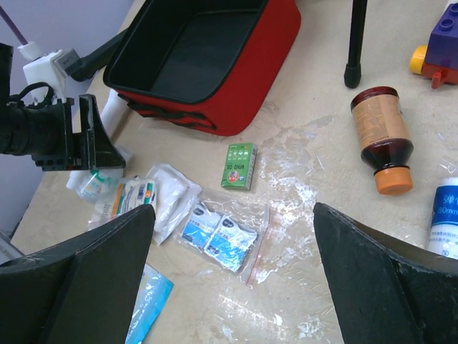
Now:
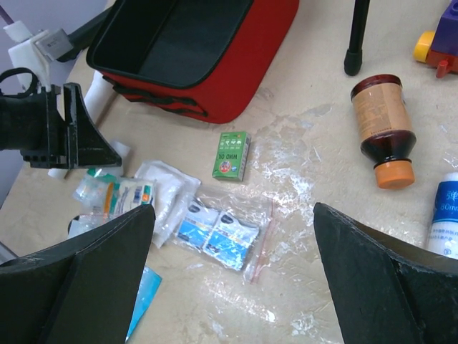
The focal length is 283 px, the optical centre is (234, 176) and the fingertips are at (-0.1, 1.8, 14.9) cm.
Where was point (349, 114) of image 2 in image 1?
[350, 124]
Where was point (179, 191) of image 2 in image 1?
[182, 195]
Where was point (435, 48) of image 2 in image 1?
[428, 61]
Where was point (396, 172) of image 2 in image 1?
[395, 178]
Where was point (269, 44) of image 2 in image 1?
[273, 61]
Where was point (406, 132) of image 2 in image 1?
[403, 140]
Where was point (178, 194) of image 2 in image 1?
[181, 198]
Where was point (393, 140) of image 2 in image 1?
[391, 147]
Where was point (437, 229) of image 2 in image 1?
[436, 232]
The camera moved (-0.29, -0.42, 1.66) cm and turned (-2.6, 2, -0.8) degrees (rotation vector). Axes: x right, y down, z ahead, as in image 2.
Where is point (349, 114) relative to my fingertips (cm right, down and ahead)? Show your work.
In image 1: (350, 124)
Lens distortion: small
With the camera's turn undone = (350, 124) rotated by (2.6, -2, 0.8) degrees = (340, 113)
Disparity in x = 340 - 349 = -9 px, too small to triangulate
Depth ≈ 29.8 cm
Right of the camera = (x - centre x) * depth / focal length = (349 - 234) * 29.8 / 283 = 12.1 cm
Down from the camera = (y - centre y) * depth / focal length = (114 - 176) * 29.8 / 283 = -6.5 cm
Offset = (right, down, depth) - fingertips = (12.1, -6.5, 29.8) - (-0.1, 1.8, 14.9) = (12.2, -8.3, 14.9) cm
Between the fingers? no
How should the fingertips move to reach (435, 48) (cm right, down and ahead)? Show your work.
In image 1: (428, 61)
Lens distortion: small
With the camera's turn undone = (428, 61) rotated by (2.6, -2, 0.8) degrees = (419, 51)
Disparity in x = 419 - 435 = -16 px
Pixels from centre = 419 - 234 = 185 px
Depth = (focal length * move right - pixels from centre * move ahead) / disparity = (283 * (-0.29) - 185 * 1.66) / (-16) = (-82.07 - 307.1) / (-16) = -389.17 / (-16) = 24.3 cm
Right of the camera ≈ 17.5 cm
Down from the camera ≈ -11.2 cm
Offset = (right, down, depth) - fingertips = (17.5, -11.2, 24.3) - (-0.1, 1.8, 14.9) = (17.6, -13.0, 9.4) cm
Between the fingers? no
